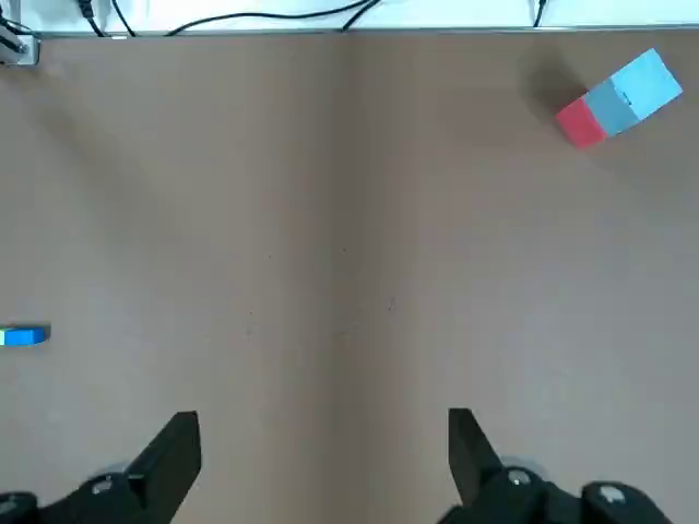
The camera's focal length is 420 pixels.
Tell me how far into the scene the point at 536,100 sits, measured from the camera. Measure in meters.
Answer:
0.559
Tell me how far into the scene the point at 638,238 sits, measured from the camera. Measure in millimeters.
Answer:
566
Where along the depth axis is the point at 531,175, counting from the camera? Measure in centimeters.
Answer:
56.3
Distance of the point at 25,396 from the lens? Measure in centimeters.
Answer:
58.2
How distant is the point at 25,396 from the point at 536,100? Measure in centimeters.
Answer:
80.6
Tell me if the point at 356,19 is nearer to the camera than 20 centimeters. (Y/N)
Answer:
N
